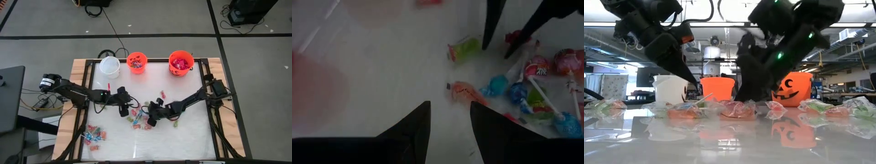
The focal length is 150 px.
1. Taking 20 inches as the threshold, is the orange candy located at <465, 93> beyond it from the camera?
nope
2. Taking 17 inches as the threshold, is the surface at <339, 19> beyond it from the camera?
nope
3. Taking 5.9 inches as the threshold, is the surface at <395, 21> beyond it from the camera?
yep
4. Taking 20 inches as the threshold, is the surface at <482, 27> beyond it from the camera?
nope
5. Taking 15 inches as the threshold, is the surface at <521, 21> beyond it from the camera?
nope
